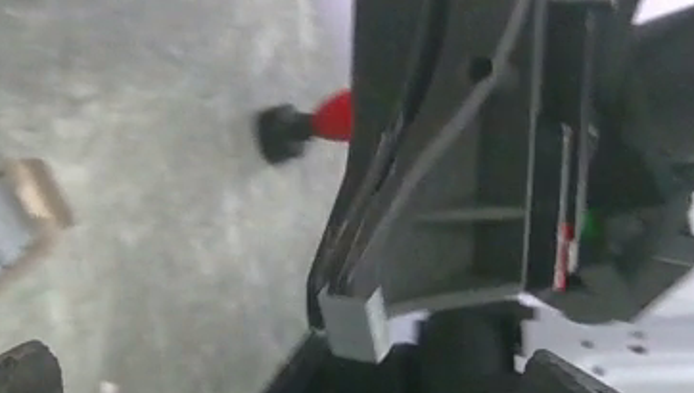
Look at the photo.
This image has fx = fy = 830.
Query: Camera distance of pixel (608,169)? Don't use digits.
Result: thirty-two centimetres
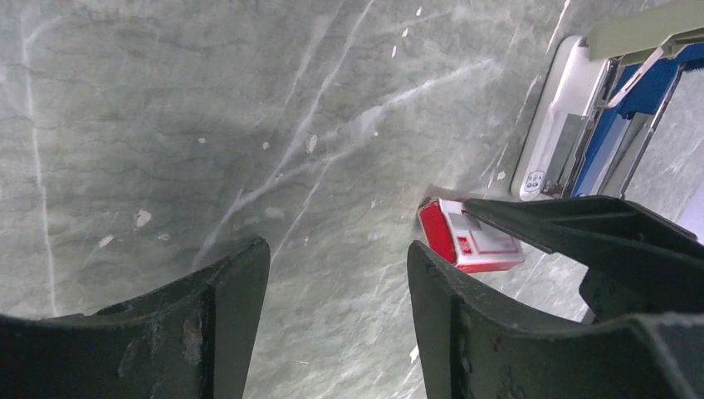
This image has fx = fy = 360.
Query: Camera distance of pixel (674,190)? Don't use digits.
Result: fifty-one centimetres
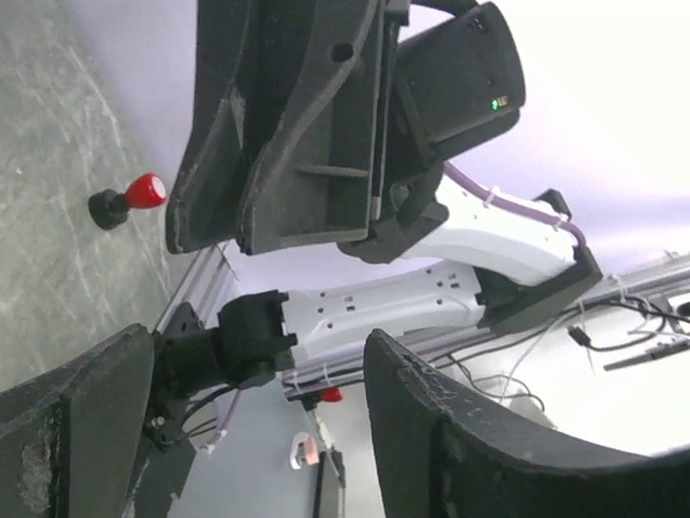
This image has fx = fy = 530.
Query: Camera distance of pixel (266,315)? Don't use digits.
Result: fifty-two centimetres
